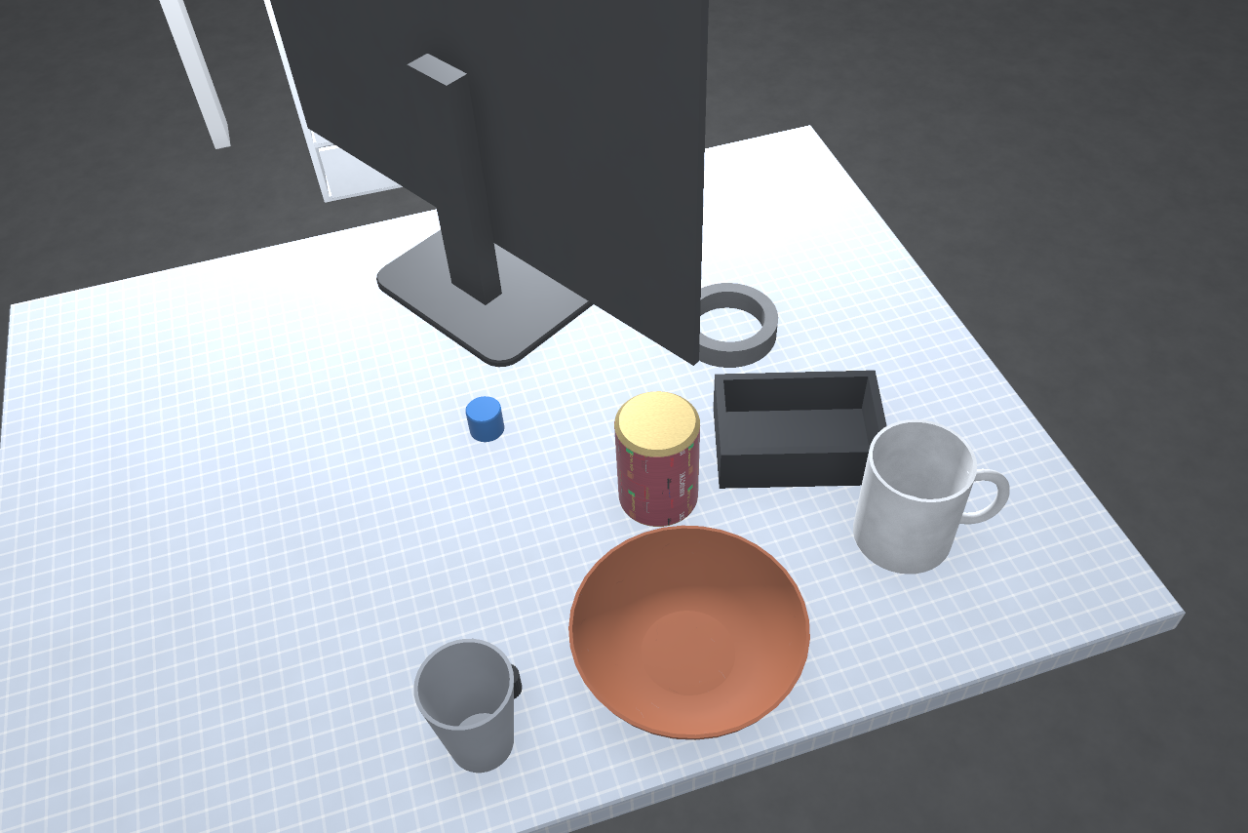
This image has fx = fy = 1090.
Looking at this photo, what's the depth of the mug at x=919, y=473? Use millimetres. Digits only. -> 976
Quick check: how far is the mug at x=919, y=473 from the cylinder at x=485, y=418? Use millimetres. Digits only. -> 408
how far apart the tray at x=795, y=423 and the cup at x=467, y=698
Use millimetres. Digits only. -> 418
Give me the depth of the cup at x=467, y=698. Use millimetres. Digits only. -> 858
